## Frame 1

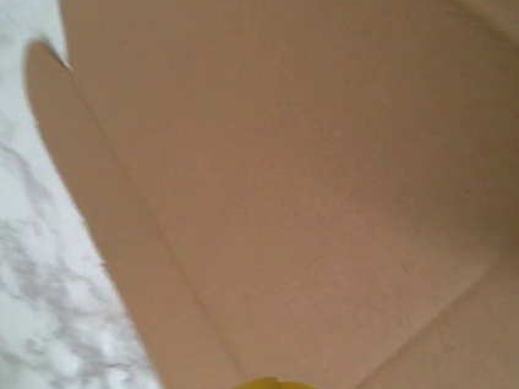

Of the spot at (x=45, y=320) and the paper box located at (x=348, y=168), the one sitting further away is the spot at (x=45, y=320).
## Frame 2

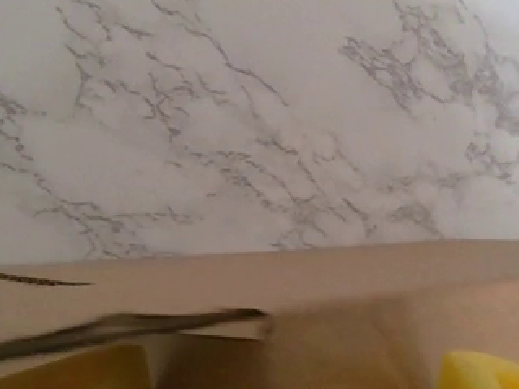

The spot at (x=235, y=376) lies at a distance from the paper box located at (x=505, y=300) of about 5.5 centimetres.
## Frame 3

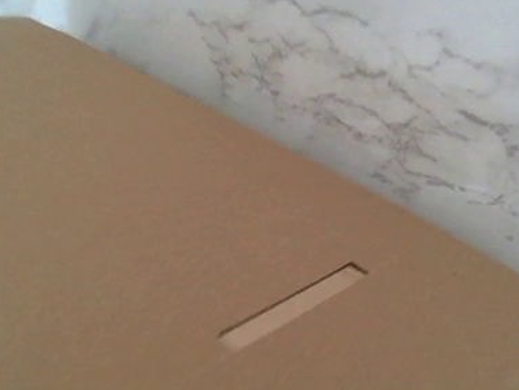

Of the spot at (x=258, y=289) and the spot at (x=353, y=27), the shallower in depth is the spot at (x=258, y=289).
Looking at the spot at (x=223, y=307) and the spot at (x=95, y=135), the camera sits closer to the spot at (x=223, y=307).
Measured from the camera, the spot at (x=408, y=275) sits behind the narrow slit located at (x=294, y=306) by 2.5 centimetres.
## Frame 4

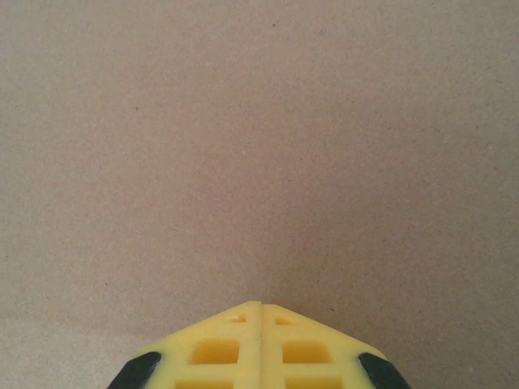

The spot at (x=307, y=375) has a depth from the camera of 5.8 centimetres.
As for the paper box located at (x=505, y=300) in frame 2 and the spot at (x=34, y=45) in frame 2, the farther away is the spot at (x=34, y=45) in frame 2.
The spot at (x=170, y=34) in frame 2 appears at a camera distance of 25.8 centimetres.
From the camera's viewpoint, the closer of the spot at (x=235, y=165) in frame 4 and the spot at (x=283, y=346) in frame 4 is the spot at (x=283, y=346) in frame 4.
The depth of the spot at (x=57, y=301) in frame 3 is 14.0 centimetres.
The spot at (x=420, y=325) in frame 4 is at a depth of 9.6 centimetres.
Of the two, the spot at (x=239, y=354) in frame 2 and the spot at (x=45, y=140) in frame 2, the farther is the spot at (x=45, y=140) in frame 2.
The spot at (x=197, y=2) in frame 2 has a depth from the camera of 26.8 centimetres.
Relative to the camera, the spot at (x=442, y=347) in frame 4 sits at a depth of 9.4 centimetres.
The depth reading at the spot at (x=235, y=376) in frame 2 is 8.1 centimetres.
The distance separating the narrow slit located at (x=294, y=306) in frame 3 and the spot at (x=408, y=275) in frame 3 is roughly 4.8 centimetres.
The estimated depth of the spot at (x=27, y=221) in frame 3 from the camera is 16.7 centimetres.
